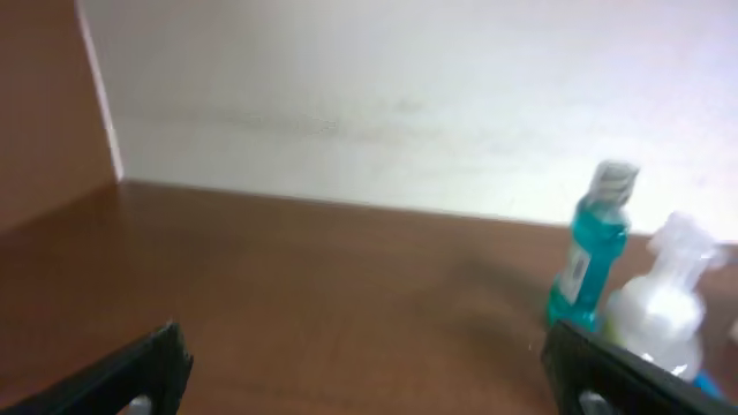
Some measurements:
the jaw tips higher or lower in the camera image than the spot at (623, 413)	higher
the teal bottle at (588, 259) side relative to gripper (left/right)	right
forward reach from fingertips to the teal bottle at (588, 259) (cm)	22
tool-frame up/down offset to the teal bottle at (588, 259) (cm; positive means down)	12
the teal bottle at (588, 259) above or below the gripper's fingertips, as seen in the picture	above
